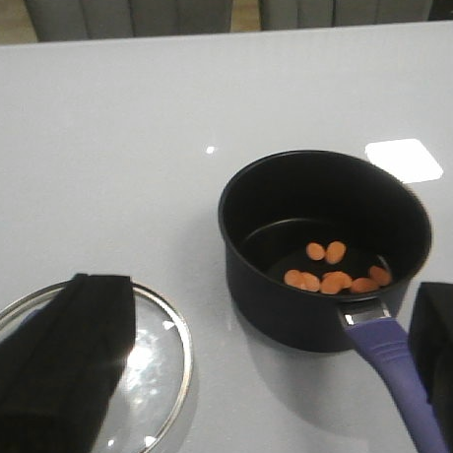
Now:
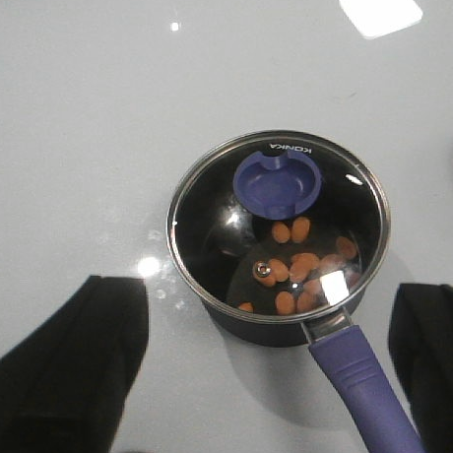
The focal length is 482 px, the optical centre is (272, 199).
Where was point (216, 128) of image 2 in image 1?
hidden
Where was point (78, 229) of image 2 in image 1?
[124, 221]
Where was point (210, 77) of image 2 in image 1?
[268, 126]
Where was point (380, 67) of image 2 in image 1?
[424, 142]
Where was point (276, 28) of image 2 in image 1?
[332, 100]
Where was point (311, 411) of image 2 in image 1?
[329, 420]
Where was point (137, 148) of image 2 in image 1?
[192, 167]
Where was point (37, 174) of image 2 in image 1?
[98, 172]
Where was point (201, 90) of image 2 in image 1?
[258, 133]
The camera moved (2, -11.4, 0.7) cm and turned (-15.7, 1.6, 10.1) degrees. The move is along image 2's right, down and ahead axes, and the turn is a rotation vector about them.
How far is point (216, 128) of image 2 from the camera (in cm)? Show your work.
Match in image 1: hidden, so can't triangulate
Estimated depth ≈ 53.4 cm
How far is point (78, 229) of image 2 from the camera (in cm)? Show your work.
Match in image 1: (124, 221)
Lens distortion: small
Corrected for the turn = (124, 221) rotated by (15.7, -1.6, -10.1) degrees = (101, 115)
Disparity in y = 115 - 229 = -114 px
Pixels from centre = 115 - 199 = -84 px
Depth = (focal length × move down - pixels from centre × move ahead) / disparity = (482 × (-11.4) - (-84) × 0.7) / (-114) = (-5494.8 - (-58.8)) / (-114) = -5436 / (-114) = 47.7 cm
